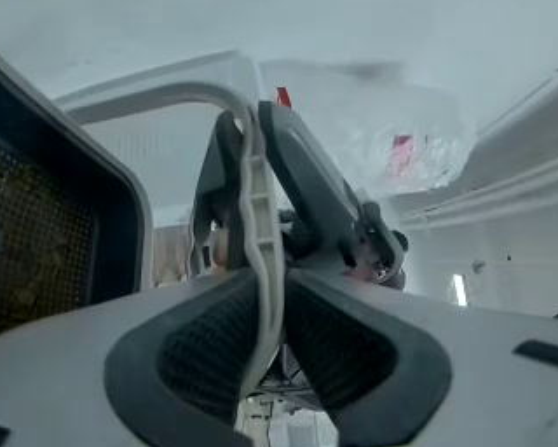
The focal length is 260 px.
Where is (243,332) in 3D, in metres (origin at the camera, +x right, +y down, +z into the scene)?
(-0.014, 0.046, 0.110)

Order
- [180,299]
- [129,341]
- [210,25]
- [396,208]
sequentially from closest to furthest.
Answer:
[129,341], [180,299], [210,25], [396,208]

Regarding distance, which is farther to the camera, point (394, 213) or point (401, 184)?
point (394, 213)

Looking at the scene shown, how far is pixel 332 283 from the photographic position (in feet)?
0.339

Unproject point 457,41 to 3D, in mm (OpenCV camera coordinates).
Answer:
(446, -406, 466)

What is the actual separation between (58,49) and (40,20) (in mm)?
73

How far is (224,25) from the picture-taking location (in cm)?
34.6

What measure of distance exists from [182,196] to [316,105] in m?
0.318

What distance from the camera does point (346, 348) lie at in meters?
0.089

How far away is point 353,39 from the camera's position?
1.417 feet

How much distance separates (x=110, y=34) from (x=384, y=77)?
2.097 ft

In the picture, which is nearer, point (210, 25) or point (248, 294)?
point (248, 294)

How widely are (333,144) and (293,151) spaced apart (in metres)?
0.416

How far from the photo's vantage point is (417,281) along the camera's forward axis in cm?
404.7

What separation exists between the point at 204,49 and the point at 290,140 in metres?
0.417

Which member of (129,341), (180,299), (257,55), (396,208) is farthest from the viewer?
(396,208)

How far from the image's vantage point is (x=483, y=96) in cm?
82.5

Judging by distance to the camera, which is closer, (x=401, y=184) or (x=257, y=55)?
(x=257, y=55)

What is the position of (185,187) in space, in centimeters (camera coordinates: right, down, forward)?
(-15.9, -5.7, 43.1)

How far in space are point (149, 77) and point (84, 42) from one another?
147 millimetres

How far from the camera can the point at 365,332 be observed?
79 millimetres

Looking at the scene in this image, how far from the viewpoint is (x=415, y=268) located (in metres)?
4.063

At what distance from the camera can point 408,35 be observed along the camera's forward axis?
437 millimetres
